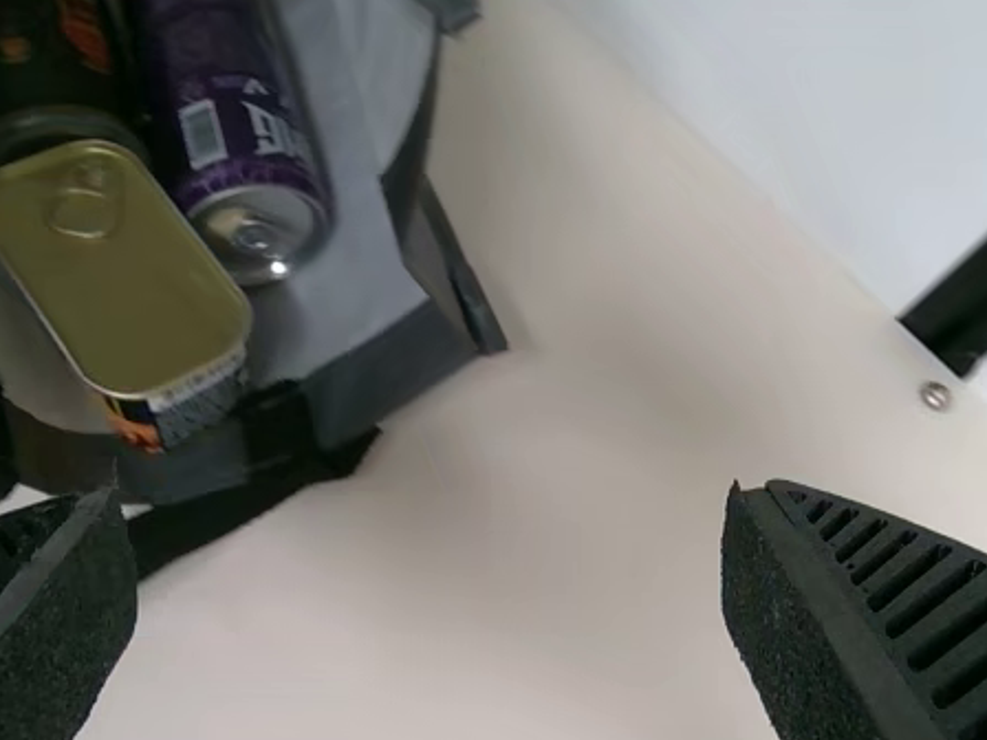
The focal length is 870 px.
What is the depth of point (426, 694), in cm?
29.0
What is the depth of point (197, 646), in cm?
28.2
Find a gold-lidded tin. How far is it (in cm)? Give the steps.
Position in the image: (115, 283)
Edge pixels: (24, 158), (212, 400)
Size in the image = √((212 - 24)² + (400 - 158)²) = 306 px
Actual size ≈ 10.3 cm
Depth = focal length · actual size / size in the image = 870 · 10.3 / 306 = 29.3 cm
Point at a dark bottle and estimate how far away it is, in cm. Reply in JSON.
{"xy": [16, 38], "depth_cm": 29.0}
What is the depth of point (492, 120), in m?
0.398
